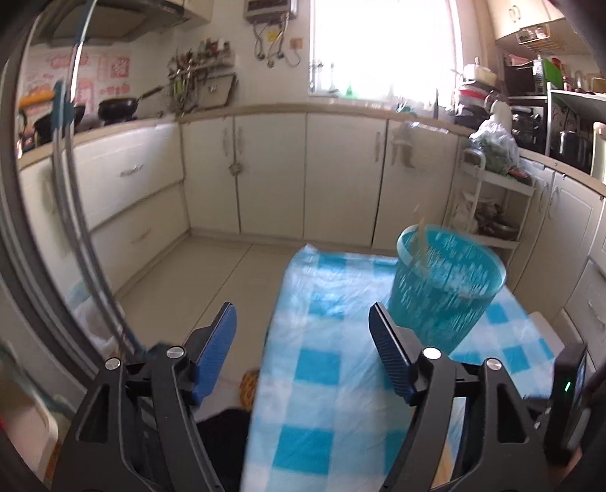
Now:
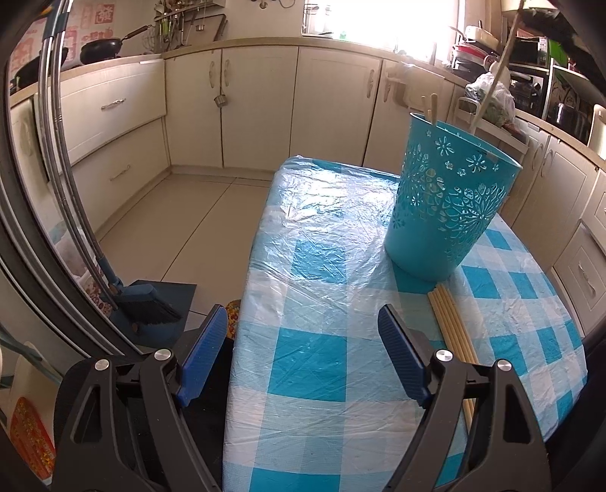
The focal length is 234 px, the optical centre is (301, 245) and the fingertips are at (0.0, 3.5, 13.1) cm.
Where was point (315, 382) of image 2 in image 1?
[307, 460]
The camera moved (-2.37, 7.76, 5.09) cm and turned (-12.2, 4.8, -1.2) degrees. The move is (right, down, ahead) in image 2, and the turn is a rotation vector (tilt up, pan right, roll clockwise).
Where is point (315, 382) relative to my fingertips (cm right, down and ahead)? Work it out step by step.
Match in image 1: (307, 460)
Lens distortion: large, but it mostly cancels out here
Corrected for the turn = (307, 460) rotated by (12.2, -4.8, 1.2) degrees = (284, 382)
Shift in x = 284 - 315 = -31 px
Pixels from centre = 284 - 301 = -17 px
Depth = (focal length · move right - pixels from centre · move ahead) / shift = (234 · (-2.37) - (-17) · 5.09) / (-31) = (-554.58 - (-86.53)) / (-31) = -468.05 / (-31) = 15.1 cm
Right of the camera ≈ 1.0 cm
Down from the camera ≈ 10.0 cm
From the fingertips = (right, down, depth) - fingertips = (1.0, 10.0, 15.1) - (0.0, 3.5, 13.1) = (1.0, 6.5, 2.0) cm
If I closed now, would that point be between the fingertips? no
